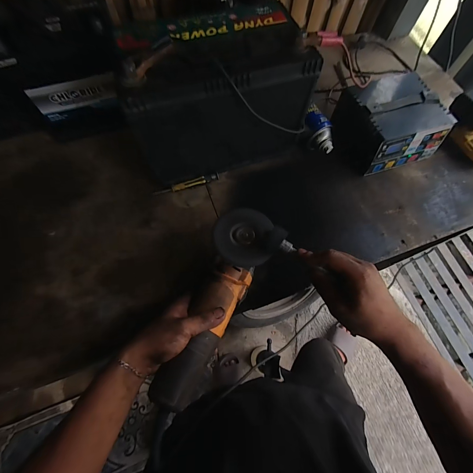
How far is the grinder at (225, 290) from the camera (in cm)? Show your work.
Edge pixels: (269, 218), (148, 398)
True span across the view ~ 31.2 cm
Apparent span = sqrt((269 - 148)**2 + (398 - 218)**2) = 217 px
Focal length ~ 250 px
Distance from the camera = focal length * true span / apparent span = 250 * 31.2 / 217 = 35.9 cm
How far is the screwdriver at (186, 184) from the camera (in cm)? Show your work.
Edge pixels: (153, 193), (219, 176)
True span across the view ~ 13.6 cm
Apparent span = sqrt((219 - 153)**2 + (193 - 176)**2) = 68 px
Distance from the camera = focal length * true span / apparent span = 250 * 13.6 / 68 = 50.0 cm
